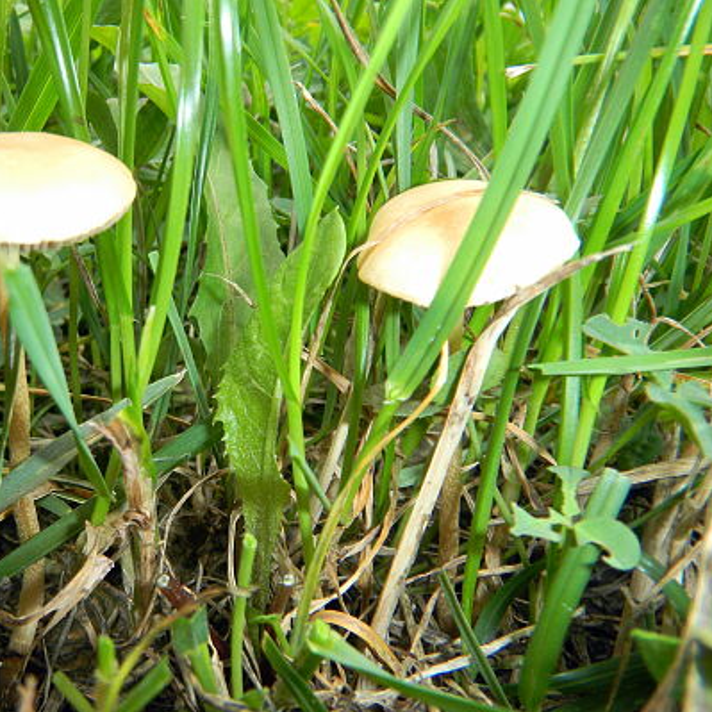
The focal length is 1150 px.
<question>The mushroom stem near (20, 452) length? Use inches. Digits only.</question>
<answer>2.0</answer>
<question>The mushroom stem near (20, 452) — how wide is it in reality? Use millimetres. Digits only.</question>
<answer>3</answer>
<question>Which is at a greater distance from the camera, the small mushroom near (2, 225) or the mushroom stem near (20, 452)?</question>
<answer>mushroom stem</answer>
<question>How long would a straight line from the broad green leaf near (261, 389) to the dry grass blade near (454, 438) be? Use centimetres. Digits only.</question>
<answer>2.4</answer>
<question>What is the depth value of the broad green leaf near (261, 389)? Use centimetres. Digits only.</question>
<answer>14.5</answer>
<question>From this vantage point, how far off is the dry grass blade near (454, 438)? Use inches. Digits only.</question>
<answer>5.5</answer>
